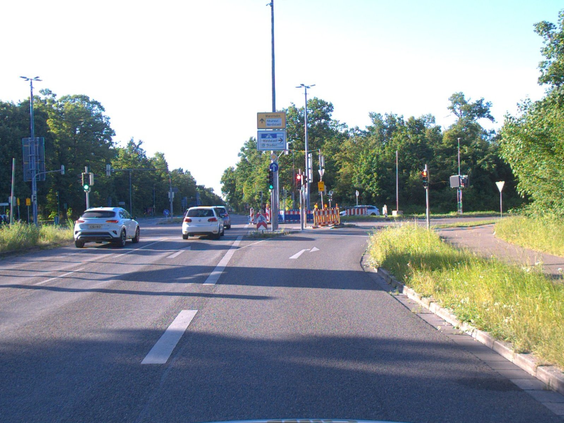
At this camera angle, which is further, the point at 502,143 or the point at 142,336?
the point at 502,143

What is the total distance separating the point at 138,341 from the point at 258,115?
29.5m

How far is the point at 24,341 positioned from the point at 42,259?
11.3 m

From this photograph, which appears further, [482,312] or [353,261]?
[353,261]

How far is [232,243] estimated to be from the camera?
78.3 ft

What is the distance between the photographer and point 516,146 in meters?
25.4

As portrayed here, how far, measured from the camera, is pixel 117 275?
13.4 m

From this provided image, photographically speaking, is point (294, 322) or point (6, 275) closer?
point (294, 322)

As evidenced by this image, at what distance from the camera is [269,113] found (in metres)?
35.3

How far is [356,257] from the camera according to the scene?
57.1 ft

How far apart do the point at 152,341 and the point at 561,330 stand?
441 centimetres

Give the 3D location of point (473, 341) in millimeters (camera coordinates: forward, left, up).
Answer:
(6649, -2235, -1441)

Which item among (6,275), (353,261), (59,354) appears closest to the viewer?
(59,354)

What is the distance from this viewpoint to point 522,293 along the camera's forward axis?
7463mm

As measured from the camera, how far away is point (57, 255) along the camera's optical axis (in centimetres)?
1894

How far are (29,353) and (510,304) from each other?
523 cm

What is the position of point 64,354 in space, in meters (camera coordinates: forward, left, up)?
(6.18, 2.36, -1.47)

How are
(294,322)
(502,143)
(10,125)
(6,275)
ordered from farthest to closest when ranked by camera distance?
(10,125), (502,143), (6,275), (294,322)

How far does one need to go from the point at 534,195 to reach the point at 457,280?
13.3m

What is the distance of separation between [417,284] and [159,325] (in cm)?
487

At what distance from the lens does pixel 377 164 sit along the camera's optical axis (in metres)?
79.8

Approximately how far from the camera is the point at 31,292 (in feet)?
34.9

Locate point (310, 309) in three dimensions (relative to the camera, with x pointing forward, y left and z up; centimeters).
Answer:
(871, -44, -142)
